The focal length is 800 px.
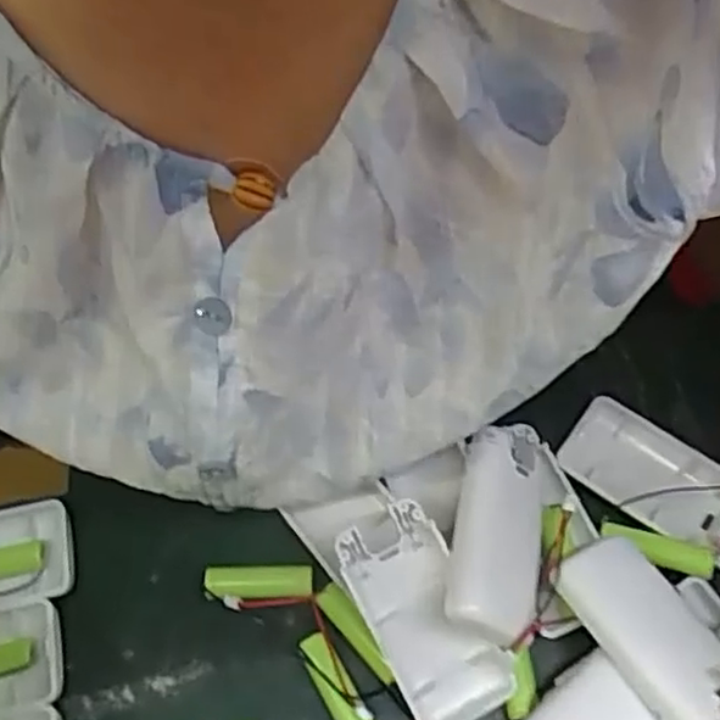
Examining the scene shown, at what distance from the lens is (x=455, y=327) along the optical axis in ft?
0.946

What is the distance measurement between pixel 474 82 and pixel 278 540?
23.5cm

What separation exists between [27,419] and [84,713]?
0.139m

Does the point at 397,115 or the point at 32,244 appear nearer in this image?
the point at 397,115

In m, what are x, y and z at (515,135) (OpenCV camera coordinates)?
(0.046, -0.067, 0.240)

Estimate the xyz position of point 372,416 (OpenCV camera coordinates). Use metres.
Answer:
(0.005, 0.022, 0.312)

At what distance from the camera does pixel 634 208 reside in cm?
21.7

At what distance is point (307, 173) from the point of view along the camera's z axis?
24.6 cm

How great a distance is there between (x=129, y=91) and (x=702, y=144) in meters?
0.155

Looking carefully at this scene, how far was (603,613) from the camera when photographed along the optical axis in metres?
0.334

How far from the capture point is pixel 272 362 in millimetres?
270

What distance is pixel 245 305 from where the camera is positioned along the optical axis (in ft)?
0.857

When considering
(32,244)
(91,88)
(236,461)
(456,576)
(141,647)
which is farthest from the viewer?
(141,647)

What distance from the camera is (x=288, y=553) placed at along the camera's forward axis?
0.377 meters

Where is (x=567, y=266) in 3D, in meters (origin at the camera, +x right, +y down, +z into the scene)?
(0.063, -0.029, 0.245)

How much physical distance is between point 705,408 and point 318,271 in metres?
0.254

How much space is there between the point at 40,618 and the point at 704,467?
0.322 m

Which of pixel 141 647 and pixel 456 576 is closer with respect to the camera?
pixel 456 576

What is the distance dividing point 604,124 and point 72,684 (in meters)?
0.318

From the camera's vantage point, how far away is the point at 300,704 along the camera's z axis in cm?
35.5

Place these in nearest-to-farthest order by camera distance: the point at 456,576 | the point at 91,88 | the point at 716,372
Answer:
the point at 91,88
the point at 456,576
the point at 716,372

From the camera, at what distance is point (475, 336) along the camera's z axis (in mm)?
284

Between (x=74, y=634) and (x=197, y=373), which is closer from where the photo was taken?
(x=197, y=373)
